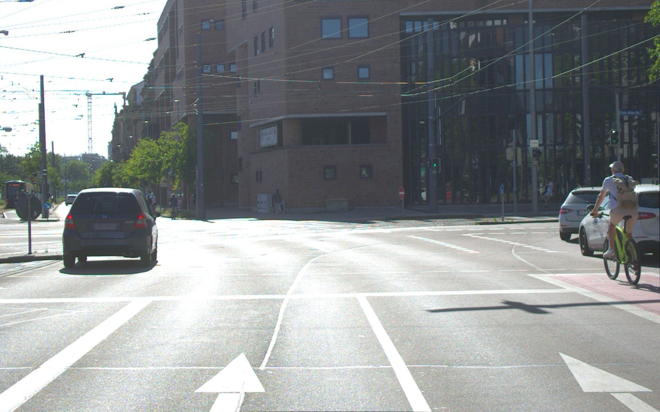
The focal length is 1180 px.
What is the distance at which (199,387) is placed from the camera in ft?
29.5

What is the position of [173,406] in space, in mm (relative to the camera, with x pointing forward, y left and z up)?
(8137, 1065, -1407)

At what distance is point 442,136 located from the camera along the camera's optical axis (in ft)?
232

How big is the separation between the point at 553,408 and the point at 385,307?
648 cm

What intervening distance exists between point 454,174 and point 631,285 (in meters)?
60.6

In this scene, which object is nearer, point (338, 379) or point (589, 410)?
point (589, 410)

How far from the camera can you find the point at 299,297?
628 inches

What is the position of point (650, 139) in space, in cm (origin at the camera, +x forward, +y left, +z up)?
(7530, -2062, 394)

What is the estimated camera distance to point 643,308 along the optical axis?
14.3 m

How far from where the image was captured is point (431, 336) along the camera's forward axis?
38.9 feet

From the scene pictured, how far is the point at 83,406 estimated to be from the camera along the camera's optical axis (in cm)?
814

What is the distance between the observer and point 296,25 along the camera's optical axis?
78.8 meters

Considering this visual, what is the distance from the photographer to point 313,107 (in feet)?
259

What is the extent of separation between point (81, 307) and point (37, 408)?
22.6 ft

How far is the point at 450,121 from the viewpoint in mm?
70347

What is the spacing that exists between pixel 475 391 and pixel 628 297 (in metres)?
7.48

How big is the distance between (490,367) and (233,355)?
2347 mm

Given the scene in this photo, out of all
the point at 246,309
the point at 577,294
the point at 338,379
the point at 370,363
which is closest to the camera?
the point at 338,379

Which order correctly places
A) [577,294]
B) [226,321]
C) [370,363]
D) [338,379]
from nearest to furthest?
[338,379], [370,363], [226,321], [577,294]

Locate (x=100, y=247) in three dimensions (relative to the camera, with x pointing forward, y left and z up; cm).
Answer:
(2160, 416, -82)

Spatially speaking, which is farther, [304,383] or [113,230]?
[113,230]

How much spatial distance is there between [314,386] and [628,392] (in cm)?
233

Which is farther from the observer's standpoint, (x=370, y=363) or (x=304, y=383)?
(x=370, y=363)
